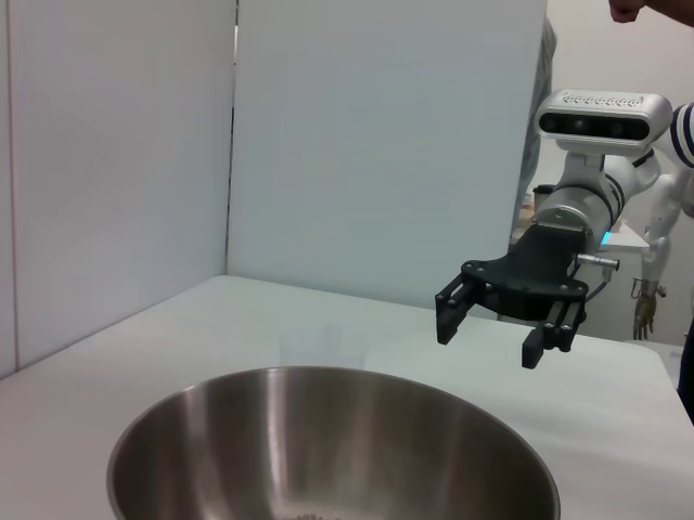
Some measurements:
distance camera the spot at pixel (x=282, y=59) 903mm.
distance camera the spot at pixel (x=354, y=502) 420mm.
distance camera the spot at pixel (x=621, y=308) 2461mm.
